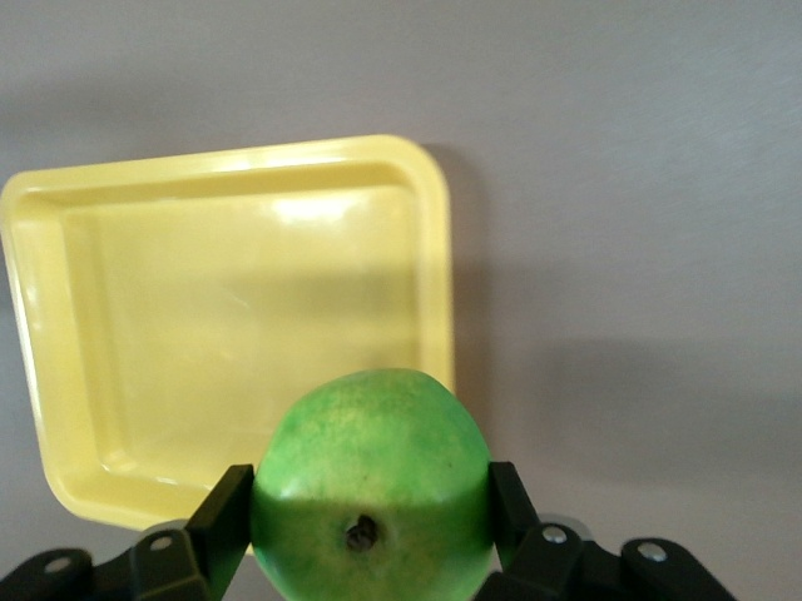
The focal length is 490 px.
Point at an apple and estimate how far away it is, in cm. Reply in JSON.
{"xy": [369, 500], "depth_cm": 12.1}
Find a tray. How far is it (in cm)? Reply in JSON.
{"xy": [193, 288], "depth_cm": 33.4}
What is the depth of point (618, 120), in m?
0.24
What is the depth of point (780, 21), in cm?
21.3
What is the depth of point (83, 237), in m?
0.36
